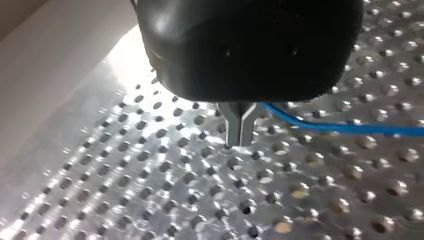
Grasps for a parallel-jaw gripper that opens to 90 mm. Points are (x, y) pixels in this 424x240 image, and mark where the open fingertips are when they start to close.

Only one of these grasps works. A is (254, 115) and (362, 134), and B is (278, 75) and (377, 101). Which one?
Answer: A

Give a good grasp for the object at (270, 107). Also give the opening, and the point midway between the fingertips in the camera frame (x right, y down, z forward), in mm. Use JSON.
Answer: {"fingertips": [[257, 108], [361, 139]], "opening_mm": 63, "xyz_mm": [53, -4, 180]}

